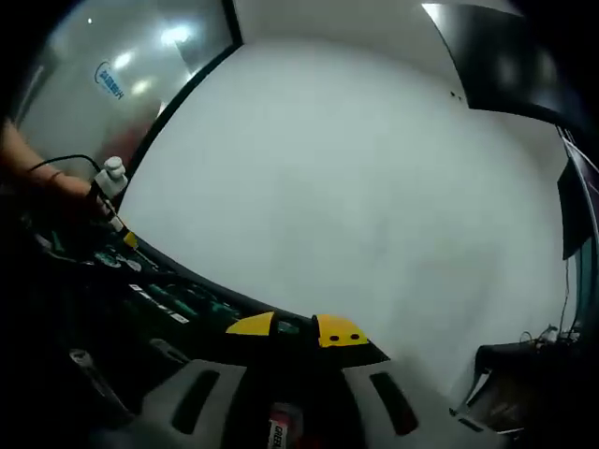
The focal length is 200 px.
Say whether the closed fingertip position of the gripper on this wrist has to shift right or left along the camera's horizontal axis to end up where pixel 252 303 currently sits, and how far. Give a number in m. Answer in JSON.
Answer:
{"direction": "left", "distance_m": 0.127}

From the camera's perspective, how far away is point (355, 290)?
60.7cm

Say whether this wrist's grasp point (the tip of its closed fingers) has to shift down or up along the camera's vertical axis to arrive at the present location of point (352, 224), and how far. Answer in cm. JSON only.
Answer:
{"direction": "up", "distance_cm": 5.5}

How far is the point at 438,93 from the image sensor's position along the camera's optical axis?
33.96 inches

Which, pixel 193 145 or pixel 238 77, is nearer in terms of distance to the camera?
pixel 193 145

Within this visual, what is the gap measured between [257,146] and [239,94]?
42.1cm

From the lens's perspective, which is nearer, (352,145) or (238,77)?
(352,145)

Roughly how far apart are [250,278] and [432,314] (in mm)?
686

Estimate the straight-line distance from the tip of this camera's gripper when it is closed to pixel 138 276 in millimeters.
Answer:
281

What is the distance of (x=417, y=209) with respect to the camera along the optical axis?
2.181ft

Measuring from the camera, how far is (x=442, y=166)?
710mm

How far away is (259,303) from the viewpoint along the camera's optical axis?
0.527m

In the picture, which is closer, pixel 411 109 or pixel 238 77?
pixel 411 109

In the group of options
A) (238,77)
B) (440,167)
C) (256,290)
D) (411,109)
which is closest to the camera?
(256,290)

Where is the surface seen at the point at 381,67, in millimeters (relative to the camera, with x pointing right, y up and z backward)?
(552, 1032, -915)

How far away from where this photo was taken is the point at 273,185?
0.711m

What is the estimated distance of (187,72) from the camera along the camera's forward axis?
82.3cm

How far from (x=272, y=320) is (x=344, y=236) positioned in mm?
580

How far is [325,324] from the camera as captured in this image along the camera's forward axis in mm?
93

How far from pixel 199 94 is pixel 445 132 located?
1424mm

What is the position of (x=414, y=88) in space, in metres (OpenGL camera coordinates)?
(0.731, 0.853, -0.863)

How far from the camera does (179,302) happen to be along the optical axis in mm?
231

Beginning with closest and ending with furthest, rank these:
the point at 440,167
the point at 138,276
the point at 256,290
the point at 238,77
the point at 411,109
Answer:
the point at 138,276 < the point at 256,290 < the point at 440,167 < the point at 411,109 < the point at 238,77

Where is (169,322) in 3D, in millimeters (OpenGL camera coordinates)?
(-139, -107, -162)

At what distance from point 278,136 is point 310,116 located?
17.9cm

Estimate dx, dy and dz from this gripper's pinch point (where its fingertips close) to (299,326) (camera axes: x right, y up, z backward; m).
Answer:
(-0.009, -0.134, -0.201)

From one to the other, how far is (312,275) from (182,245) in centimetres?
50.2
